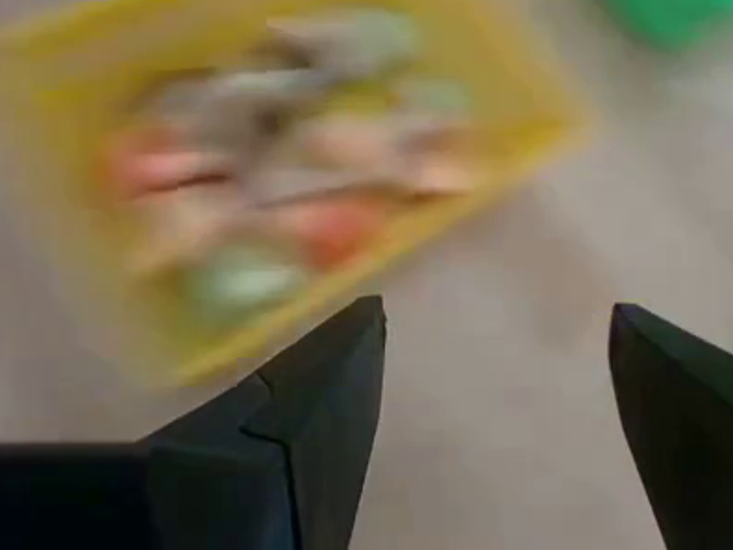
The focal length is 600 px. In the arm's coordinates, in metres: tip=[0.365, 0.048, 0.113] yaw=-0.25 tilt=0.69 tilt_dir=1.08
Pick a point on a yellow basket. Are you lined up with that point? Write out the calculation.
Yellow basket: at (60, 71)
Where the gripper would land if lowered straight down: (411, 370)
Offset right in the picture ≈ -0.117 m
Offset up in the picture ≈ 0.084 m
Picture right, in the arm's axes = (cos(yaw), sin(yaw)) = (cos(-0.25), sin(-0.25)) = (0.969, -0.247)
Picture up, in the arm's axes = (-sin(yaw), cos(yaw)) = (0.247, 0.969)
Move = offset right · picture right + offset up · picture up = -0.117 · (0.969, -0.247) + 0.084 · (0.247, 0.969) = (-0.093, 0.110) m
Goal = tip + move = (0.365, 0.048) + (-0.093, 0.110) = (0.272, 0.158) m
Length of the move = √((-0.093)² + 0.110²) = 0.144 m
Lined up (within 0.02 m)? 0.144 ≥ 0.02, so no
